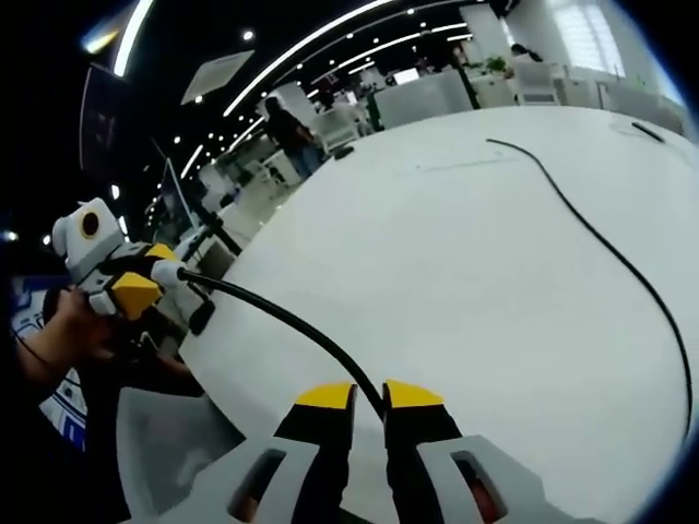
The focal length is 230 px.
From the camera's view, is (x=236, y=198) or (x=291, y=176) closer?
(x=291, y=176)

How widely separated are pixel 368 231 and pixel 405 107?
903mm

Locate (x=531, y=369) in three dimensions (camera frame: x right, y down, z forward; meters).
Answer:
(0.142, 0.082, 0.140)

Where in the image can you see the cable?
[289, 318]

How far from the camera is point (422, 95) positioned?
0.826 meters

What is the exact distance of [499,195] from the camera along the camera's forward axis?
11.85 inches

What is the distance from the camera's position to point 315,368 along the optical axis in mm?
247

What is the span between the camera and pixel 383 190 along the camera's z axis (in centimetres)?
48.6

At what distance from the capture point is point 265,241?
0.605 m

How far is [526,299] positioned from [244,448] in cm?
24.1

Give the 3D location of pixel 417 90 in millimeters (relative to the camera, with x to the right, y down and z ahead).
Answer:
(275, -858, 820)

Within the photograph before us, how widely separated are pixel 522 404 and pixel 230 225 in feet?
7.187

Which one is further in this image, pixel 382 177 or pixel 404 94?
pixel 404 94

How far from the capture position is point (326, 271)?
14.54 inches

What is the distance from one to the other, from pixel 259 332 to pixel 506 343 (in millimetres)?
341

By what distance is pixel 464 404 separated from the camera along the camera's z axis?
0.498ft

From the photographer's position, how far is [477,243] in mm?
262
